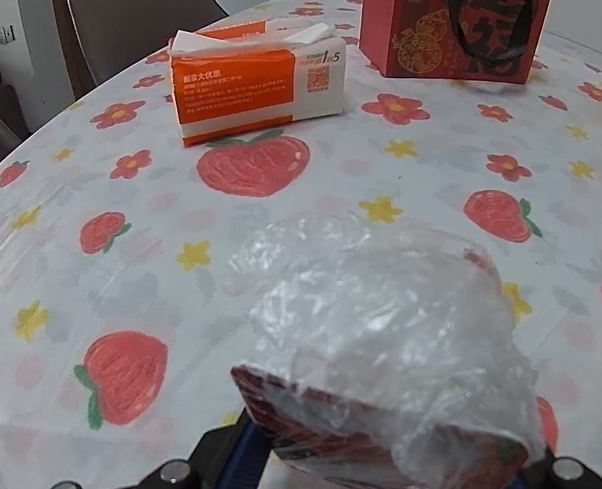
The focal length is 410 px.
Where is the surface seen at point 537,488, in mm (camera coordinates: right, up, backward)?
(46, -48, -59)

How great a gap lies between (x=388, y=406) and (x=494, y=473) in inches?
1.18

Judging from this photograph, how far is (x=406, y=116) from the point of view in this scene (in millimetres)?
319

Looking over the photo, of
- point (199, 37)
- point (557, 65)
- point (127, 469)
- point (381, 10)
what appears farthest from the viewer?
point (557, 65)

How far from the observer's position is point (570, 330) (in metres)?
0.171

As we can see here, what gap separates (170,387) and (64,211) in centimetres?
16.8

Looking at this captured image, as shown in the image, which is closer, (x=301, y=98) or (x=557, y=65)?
(x=301, y=98)

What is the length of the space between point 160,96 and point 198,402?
310 millimetres

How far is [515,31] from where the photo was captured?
0.332 m

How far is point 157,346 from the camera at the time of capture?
7.03 inches

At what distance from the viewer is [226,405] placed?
157 mm

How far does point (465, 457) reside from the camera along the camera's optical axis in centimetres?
6.1

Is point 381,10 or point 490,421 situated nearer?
point 490,421

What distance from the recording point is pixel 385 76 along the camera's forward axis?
1.230ft

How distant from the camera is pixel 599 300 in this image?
18.3cm

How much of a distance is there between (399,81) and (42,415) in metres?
0.389

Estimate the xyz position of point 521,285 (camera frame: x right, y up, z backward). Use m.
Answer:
(0.118, -0.020, -0.193)

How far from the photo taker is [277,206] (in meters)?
0.241

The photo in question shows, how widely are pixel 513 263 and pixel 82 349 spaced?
23.6cm

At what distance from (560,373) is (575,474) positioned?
12.0 centimetres

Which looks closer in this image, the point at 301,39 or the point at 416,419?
the point at 416,419

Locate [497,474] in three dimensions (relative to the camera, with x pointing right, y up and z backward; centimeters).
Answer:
(3.8, -4.5, -6.3)

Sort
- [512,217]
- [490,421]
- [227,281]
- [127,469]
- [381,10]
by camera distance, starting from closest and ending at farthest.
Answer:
[490,421]
[127,469]
[227,281]
[512,217]
[381,10]
